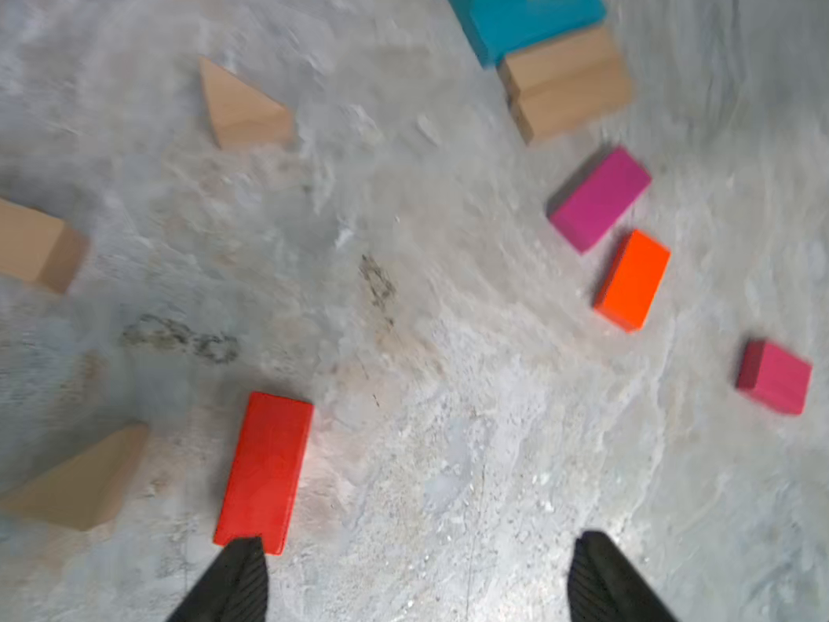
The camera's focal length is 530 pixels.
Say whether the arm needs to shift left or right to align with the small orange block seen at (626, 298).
right

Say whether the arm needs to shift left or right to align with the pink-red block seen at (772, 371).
right

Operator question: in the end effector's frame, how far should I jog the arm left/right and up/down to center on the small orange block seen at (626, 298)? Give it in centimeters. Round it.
right: 12 centimeters, down: 6 centimeters

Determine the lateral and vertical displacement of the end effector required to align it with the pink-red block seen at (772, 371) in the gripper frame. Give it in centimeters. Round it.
right: 20 centimeters, down: 10 centimeters

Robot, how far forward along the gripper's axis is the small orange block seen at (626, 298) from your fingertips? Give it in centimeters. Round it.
19 centimeters

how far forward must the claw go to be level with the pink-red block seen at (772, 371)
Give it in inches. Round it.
7 inches

